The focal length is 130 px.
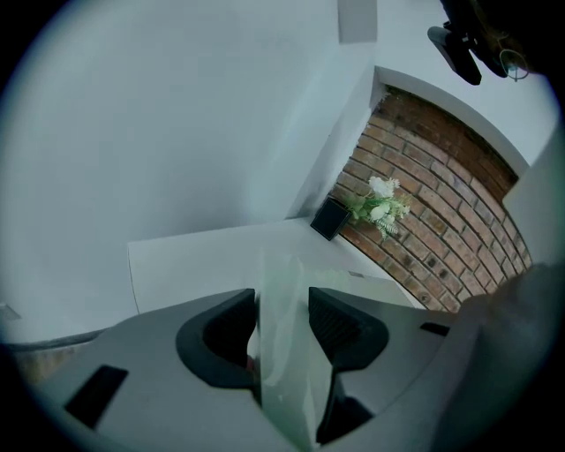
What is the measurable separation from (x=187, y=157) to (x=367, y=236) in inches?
25.68

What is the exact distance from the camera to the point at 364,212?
36.1 cm

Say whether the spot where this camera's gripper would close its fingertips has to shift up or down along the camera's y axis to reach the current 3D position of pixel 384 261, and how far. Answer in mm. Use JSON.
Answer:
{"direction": "down", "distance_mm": 96}

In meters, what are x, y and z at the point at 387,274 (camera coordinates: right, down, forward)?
(0.424, 0.198, 0.442)

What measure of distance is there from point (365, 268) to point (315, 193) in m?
0.34

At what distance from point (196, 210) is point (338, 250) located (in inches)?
18.44

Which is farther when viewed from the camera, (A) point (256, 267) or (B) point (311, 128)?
(B) point (311, 128)

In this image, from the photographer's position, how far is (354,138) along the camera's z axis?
0.46m

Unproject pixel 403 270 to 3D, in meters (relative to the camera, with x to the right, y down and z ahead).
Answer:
(0.487, 0.182, 0.411)

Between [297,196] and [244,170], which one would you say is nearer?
[244,170]

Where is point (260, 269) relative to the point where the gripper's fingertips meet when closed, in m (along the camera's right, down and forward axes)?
(-0.043, 0.021, 0.104)

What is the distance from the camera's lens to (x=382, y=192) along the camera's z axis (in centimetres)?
33.9

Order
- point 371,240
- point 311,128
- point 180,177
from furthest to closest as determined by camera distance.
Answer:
point 371,240 → point 311,128 → point 180,177

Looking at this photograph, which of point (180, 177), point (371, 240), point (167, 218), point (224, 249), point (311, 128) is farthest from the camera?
point (371, 240)

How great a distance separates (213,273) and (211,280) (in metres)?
0.01

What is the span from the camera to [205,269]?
6.60 inches

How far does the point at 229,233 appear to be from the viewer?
0.837 feet

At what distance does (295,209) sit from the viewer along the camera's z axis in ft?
1.61

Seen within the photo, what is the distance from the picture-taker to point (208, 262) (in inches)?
7.07

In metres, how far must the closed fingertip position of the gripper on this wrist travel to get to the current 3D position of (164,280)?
0.15

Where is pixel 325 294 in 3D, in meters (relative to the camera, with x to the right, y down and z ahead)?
(0.030, 0.048, 0.085)

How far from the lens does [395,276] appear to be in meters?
0.43

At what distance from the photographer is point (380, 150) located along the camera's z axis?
426mm

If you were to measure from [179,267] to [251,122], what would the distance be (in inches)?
15.03

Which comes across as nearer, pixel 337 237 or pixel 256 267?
pixel 256 267

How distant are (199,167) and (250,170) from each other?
16.5 centimetres

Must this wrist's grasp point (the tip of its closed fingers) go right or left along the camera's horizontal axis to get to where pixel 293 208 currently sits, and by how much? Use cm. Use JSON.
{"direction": "right", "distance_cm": 3.3}
